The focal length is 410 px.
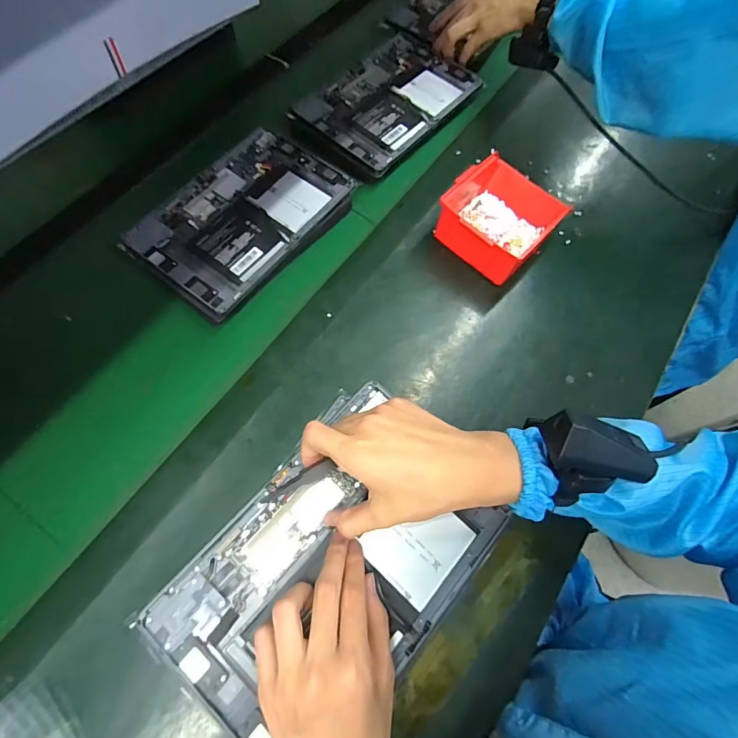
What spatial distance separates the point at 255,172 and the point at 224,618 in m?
0.514

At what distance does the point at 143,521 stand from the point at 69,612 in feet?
0.300

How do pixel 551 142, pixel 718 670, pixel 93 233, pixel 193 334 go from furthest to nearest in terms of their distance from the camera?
1. pixel 551 142
2. pixel 93 233
3. pixel 193 334
4. pixel 718 670

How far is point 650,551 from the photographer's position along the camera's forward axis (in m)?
0.308

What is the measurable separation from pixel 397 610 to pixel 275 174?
0.526 m

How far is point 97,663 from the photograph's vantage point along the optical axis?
35.2cm

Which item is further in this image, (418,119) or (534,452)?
(418,119)

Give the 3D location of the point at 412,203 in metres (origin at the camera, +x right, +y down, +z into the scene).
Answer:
(0.060, -0.228, 0.563)

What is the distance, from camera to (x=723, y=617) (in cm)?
23.8

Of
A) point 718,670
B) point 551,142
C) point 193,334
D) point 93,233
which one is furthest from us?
point 551,142

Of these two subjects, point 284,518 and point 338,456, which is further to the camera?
point 284,518

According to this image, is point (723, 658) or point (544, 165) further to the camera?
point (544, 165)

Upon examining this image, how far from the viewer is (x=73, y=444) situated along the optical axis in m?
0.424

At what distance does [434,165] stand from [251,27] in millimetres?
444

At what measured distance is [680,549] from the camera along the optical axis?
291mm

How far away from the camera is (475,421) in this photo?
1.469 feet

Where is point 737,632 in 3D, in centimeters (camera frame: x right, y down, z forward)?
(20.4, 14.6, 22.5)

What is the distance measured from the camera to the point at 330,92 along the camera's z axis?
61.7cm

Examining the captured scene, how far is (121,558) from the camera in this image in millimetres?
378

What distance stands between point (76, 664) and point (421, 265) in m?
0.526

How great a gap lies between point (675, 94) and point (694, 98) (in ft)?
0.062

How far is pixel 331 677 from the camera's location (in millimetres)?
239

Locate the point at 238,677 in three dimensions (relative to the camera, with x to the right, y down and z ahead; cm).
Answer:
(-9.2, 21.8, 28.7)
